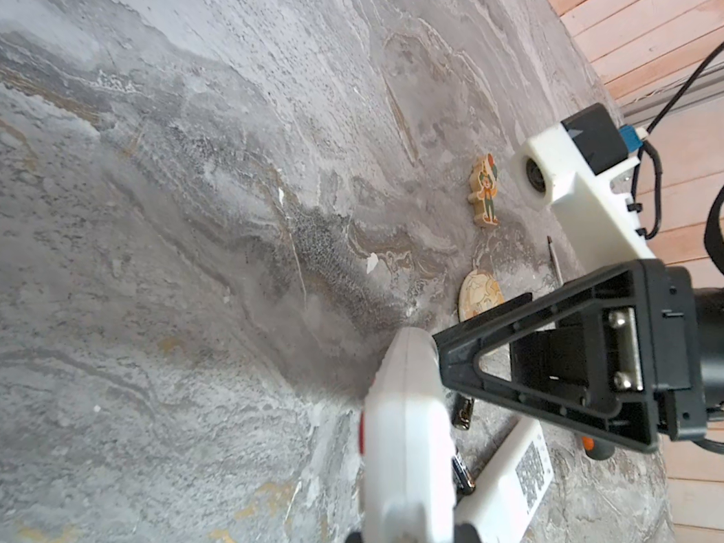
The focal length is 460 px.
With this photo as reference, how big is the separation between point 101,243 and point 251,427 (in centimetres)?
8.3

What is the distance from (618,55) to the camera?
689mm

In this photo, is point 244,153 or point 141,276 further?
point 244,153

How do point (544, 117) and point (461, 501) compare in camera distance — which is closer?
point (461, 501)

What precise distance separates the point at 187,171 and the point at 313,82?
0.09 meters

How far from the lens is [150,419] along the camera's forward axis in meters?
0.17

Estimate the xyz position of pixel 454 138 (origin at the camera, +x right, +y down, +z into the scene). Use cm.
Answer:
(6.9, -9.1, 34.0)

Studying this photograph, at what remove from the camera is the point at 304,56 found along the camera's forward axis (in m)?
0.25

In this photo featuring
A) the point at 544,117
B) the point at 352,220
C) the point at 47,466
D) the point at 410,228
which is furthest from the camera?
the point at 544,117

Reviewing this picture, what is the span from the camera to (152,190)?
7.08 inches

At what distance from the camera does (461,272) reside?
1.038 feet

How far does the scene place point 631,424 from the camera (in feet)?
0.53

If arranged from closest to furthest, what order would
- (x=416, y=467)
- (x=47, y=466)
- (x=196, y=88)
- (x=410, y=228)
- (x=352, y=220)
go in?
(x=416, y=467), (x=47, y=466), (x=196, y=88), (x=352, y=220), (x=410, y=228)

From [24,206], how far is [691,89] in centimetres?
90.9

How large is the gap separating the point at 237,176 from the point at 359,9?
14.6 cm

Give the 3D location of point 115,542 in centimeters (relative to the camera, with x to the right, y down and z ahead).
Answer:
(-7.7, 8.0, 15.1)

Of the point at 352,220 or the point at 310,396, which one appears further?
the point at 352,220

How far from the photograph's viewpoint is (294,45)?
0.798 feet

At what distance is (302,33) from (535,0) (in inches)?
15.70

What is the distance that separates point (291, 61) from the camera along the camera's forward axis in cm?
24.0

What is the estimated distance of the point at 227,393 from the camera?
18.5cm

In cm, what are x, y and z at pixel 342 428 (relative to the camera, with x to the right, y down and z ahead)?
(-0.8, 7.1, 22.2)

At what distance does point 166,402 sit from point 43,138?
89 mm
